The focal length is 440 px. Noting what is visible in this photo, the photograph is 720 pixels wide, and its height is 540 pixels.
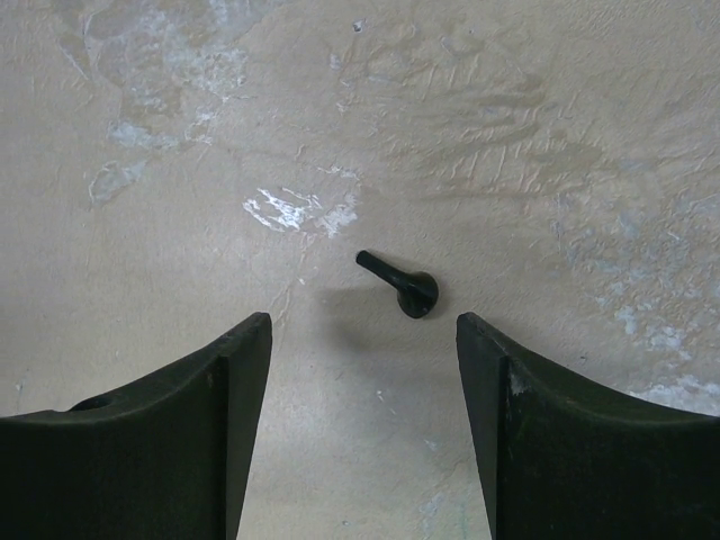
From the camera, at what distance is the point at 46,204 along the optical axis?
0.195 metres

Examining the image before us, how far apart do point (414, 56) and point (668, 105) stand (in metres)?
0.082

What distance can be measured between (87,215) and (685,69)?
230 mm

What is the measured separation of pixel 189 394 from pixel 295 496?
0.416 feet

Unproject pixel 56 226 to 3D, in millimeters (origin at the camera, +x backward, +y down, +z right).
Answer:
(-196, -22, -139)

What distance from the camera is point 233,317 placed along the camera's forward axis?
0.182 meters

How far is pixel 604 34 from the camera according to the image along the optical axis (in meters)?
0.137

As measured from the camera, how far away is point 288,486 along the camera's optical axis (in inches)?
7.37

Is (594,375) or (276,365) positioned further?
(276,365)

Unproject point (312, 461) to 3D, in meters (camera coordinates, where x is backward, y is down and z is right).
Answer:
(-0.183, 0.077, -0.023)

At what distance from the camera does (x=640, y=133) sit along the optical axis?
5.45 inches

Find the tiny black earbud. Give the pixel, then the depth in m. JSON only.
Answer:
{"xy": [401, 287], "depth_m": 0.153}

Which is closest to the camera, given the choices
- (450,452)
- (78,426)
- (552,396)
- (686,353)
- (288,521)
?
(78,426)

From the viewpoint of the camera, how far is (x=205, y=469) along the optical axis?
0.089 metres

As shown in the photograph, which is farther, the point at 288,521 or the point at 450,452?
the point at 288,521

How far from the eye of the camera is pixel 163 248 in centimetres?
18.5

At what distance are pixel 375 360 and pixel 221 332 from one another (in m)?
0.066

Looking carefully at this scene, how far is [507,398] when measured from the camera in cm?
9.5
